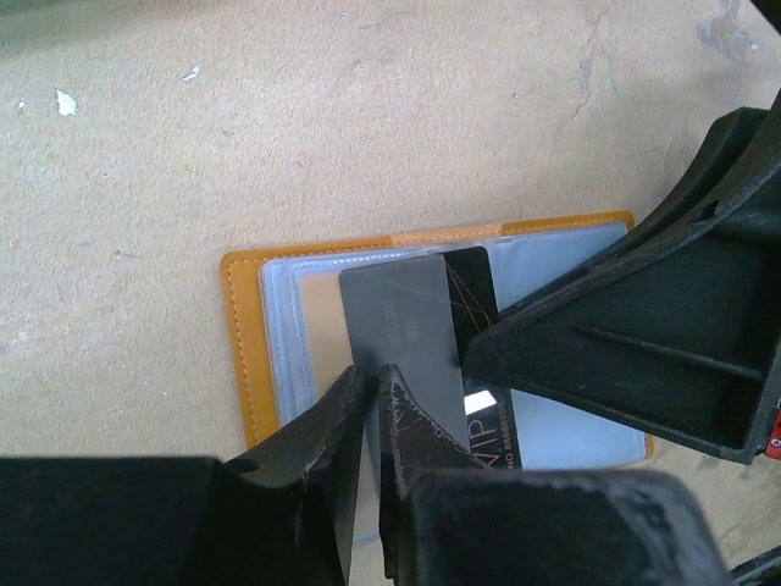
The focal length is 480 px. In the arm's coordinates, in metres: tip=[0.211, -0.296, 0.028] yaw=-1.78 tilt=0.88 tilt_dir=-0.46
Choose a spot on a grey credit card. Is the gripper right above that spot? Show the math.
Grey credit card: at (397, 302)
Going straight down, the gripper lands at: (357, 369)
Offset right in the image ≈ 0.012 m
Offset up in the image ≈ 0.023 m
Image right, in the arm's axes = (cos(yaw), sin(yaw)) = (cos(-1.78), sin(-1.78)) = (-0.208, -0.978)
Image up, in the arm's axes = (-sin(yaw), cos(yaw)) = (0.978, -0.208)
Move = offset right · image right + offset up · image up = 0.012 · (-0.208, -0.978) + 0.023 · (0.978, -0.208) = (0.020, -0.017) m
Goal = tip + move = (0.211, -0.296) + (0.020, -0.017) = (0.231, -0.313) m
Distance to move = √(0.020² + (-0.017)²) = 0.026 m
Lined up (within 0.02 m)? 0.026 ≥ 0.02, so no
